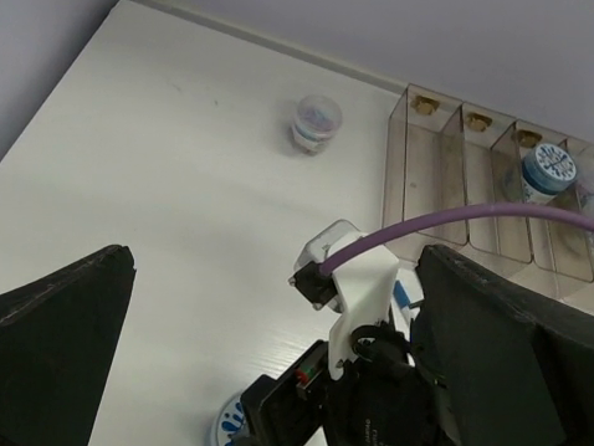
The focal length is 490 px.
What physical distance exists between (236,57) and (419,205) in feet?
1.051

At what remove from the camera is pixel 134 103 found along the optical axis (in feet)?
1.910

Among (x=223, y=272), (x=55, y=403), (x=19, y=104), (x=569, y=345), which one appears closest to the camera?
(x=569, y=345)

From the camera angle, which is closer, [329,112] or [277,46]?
[329,112]

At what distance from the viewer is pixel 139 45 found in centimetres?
63.2

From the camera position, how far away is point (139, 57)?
62.2 cm

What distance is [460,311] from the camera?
0.384 ft

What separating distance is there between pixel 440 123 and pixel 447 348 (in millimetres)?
599

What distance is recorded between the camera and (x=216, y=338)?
1.530 feet

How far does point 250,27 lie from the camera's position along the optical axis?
720 millimetres

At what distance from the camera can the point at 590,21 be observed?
61.2cm

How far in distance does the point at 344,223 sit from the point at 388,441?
0.400ft

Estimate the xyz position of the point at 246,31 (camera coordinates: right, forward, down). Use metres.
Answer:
(-0.075, 0.713, -0.286)

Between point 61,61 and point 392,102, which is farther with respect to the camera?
point 392,102

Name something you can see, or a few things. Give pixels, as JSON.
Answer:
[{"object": "clear four-compartment tray", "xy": [439, 162]}]

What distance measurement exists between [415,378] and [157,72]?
1.672ft

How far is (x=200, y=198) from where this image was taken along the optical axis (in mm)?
539

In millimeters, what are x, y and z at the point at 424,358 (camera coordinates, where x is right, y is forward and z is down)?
(55, 212, 58)
